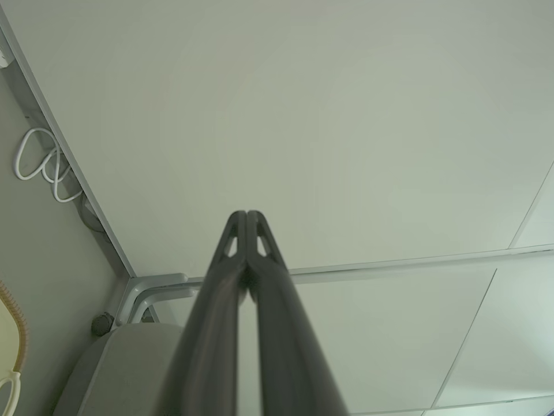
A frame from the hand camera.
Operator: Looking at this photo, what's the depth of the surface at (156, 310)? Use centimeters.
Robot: 99.9 centimeters, roughly.
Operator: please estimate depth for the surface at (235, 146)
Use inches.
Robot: 25.2 inches.
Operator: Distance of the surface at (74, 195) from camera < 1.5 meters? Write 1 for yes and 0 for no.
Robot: 1
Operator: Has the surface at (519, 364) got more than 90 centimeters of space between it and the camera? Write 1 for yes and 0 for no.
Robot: 1
